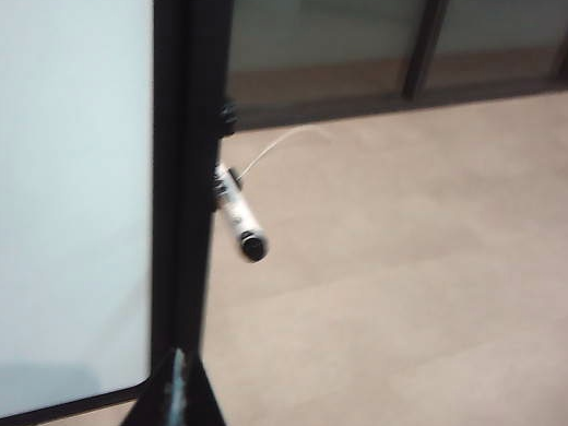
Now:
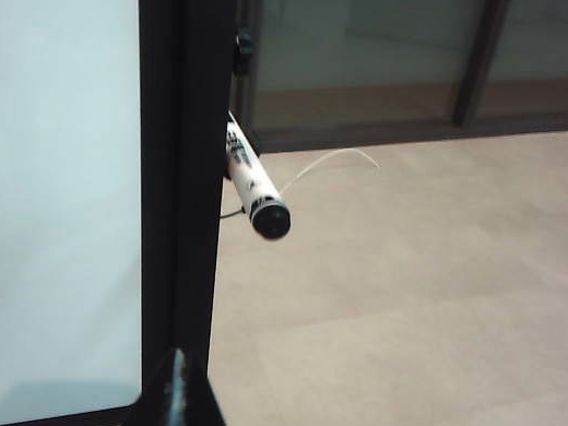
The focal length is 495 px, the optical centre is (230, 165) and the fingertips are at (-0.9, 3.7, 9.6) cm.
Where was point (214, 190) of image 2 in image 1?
[206, 224]
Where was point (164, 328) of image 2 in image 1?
[165, 327]
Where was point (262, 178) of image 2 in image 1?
[244, 214]
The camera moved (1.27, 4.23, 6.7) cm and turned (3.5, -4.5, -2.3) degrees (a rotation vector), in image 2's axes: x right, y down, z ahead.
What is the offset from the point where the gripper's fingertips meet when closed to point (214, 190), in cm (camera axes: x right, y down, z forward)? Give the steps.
Same point in image 1: (206, 224)
Lens distortion: small
Without the rotation = (206, 224) rotated by (-3.5, 4.5, 2.3) degrees = (242, 255)
Parallax in y = 255 - 190 = 65 px
Pixels from centre = 255 - 165 = 90 px
Depth = (focal length * move down - pixels from centre * move ahead) / parallax = (495 * 4.23 - 90 * 6.7) / 65 = (2093.85 - 603) / 65 = 1490.85 / 65 = 22.9 cm
Right of the camera = (x - centre x) * depth / focal length = (214 - 230) * 22.9 / 495 = -0.7 cm
Down from the camera = (y - centre y) * depth / focal length = (190 - 165) * 22.9 / 495 = 1.2 cm
Offset = (right, down, depth) - fingertips = (-0.7, 1.2, 22.9) - (-0.9, 3.7, 9.6) = (0.2, -2.5, 13.3) cm
Between the fingers? no
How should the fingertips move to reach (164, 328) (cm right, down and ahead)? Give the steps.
Same point in image 1: (165, 327)
Lens distortion: small
Without the rotation = (165, 327) rotated by (-3.5, 4.5, 2.3) degrees = (196, 358)
Parallax in x = 196 - 164 = 32 px
Pixels from centre = 196 - 230 = -34 px
Depth = (focal length * move right - pixels from centre * move ahead) / parallax = (495 * 1.27 - (-34) * 6.7) / 32 = (628.65 - (-227.8)) / 32 = 856.45 / 32 = 26.8 cm
Right of the camera = (x - centre x) * depth / focal length = (164 - 230) * 26.8 / 495 = -3.6 cm
Down from the camera = (y - centre y) * depth / focal length = (328 - 165) * 26.8 / 495 = 8.8 cm
Offset = (right, down, depth) - fingertips = (-3.6, 8.8, 26.8) - (-0.9, 3.7, 9.6) = (-2.7, 5.1, 17.2) cm
Between the fingers? no
